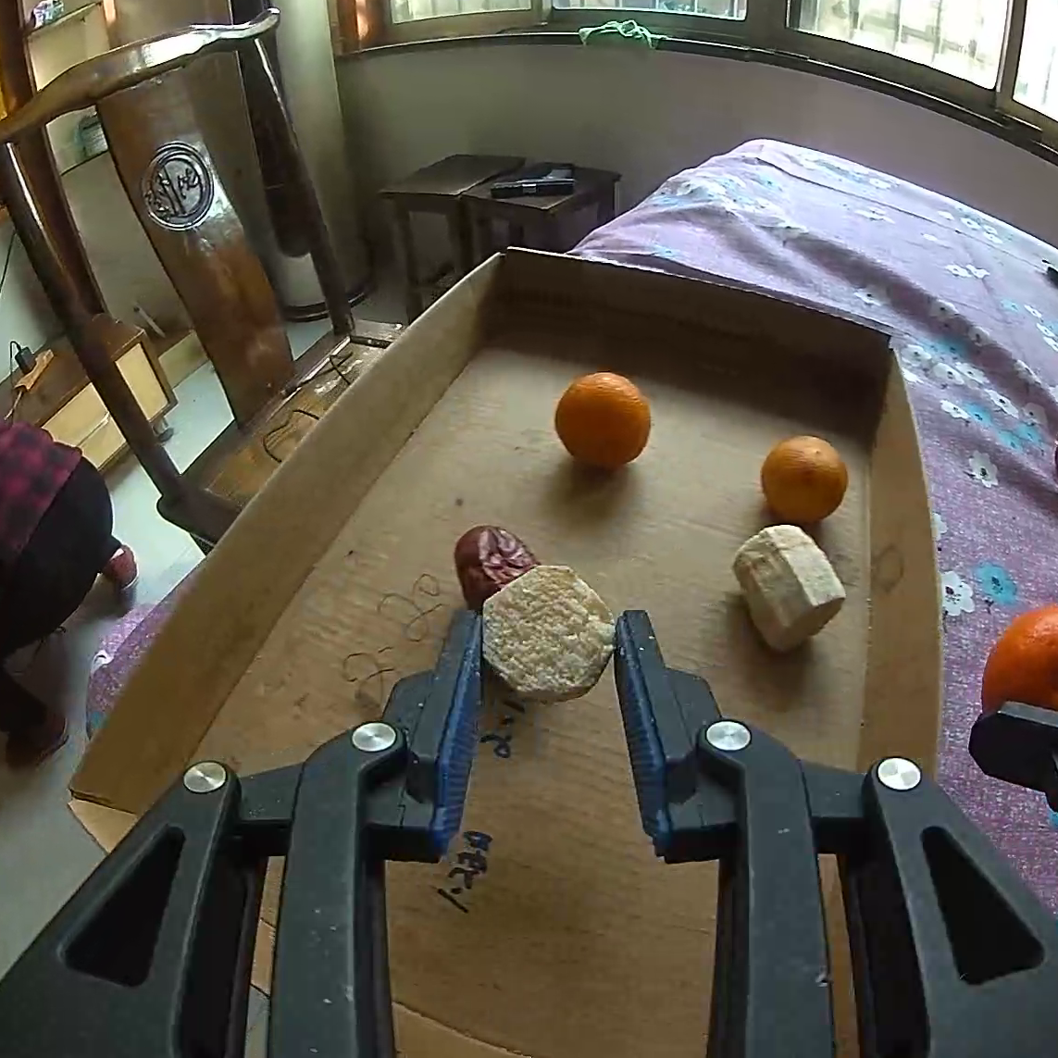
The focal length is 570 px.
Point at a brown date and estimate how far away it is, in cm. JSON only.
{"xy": [493, 558], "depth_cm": 16.3}
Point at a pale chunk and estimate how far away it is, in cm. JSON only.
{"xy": [791, 588], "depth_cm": 15.5}
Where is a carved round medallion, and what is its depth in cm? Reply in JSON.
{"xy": [180, 182], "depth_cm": 48.4}
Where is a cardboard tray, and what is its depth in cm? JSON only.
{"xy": [329, 591], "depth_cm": 18.6}
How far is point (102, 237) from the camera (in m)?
1.237
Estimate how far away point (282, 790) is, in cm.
6.8
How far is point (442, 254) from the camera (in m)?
1.520
